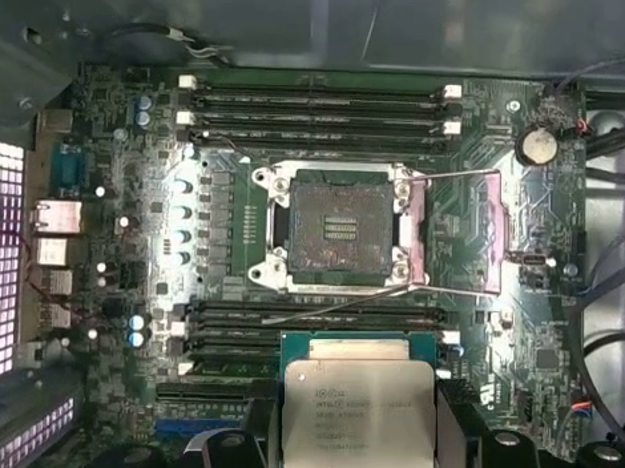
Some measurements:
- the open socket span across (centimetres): 8.6
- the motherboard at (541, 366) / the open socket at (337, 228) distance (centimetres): 14.4
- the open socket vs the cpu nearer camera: cpu
